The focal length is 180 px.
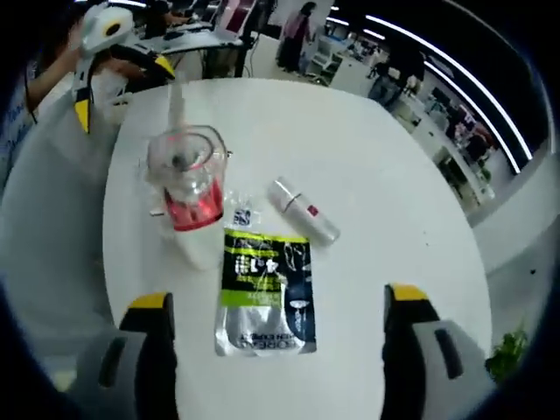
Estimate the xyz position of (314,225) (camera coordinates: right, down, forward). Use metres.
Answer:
(0.049, 0.021, 0.243)

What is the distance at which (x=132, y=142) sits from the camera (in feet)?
0.861

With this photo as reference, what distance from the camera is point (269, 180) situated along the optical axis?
294mm

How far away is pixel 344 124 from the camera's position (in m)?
0.488

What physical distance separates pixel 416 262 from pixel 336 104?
570 mm

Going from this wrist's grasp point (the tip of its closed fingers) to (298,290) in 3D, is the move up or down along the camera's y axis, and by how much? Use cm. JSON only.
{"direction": "down", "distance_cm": 4.5}

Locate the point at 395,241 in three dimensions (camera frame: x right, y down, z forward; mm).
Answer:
(228, 63, 303)

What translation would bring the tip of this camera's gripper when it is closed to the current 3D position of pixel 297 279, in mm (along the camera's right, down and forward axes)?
(13, 33, 92)

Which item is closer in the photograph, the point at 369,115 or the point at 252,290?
the point at 252,290

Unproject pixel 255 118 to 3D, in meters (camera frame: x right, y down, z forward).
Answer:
(-0.052, -0.207, 0.380)

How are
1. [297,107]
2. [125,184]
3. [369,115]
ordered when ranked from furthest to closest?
1. [369,115]
2. [297,107]
3. [125,184]

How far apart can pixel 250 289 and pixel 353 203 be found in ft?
0.767

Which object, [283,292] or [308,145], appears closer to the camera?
[283,292]

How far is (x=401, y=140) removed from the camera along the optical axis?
23.87 inches

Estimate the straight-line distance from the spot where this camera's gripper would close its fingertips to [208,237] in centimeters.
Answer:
7.1

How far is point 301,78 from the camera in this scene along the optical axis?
8.374 ft

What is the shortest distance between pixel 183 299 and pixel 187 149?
0.577 feet

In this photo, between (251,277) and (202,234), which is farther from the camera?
(251,277)

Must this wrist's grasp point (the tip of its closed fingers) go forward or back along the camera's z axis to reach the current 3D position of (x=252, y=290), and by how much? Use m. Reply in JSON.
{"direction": "forward", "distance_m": 0.071}

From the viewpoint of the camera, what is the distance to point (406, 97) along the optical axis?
1714 millimetres

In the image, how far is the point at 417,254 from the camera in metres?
0.306

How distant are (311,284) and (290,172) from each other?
18.8cm

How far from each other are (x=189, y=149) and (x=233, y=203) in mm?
178

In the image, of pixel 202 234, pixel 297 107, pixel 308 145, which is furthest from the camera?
pixel 297 107

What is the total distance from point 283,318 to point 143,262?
18.6 centimetres

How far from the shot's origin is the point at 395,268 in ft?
0.892

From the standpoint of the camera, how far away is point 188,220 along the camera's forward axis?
0.099 m
